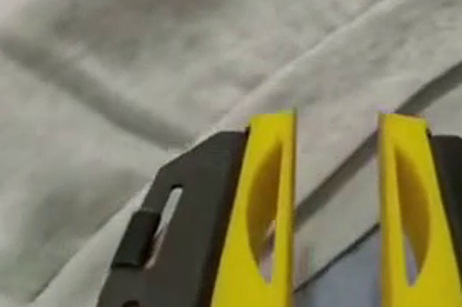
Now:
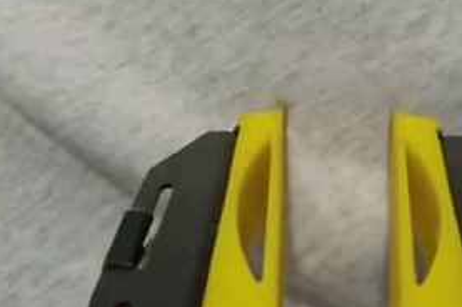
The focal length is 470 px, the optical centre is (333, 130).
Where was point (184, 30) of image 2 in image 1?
out of view
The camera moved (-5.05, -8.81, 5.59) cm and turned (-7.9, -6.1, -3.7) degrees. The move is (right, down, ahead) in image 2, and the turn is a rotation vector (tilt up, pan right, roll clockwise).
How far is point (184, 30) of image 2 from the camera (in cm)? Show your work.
Same point in image 1: out of view, so can't triangulate
Estimated depth ≈ 18.9 cm
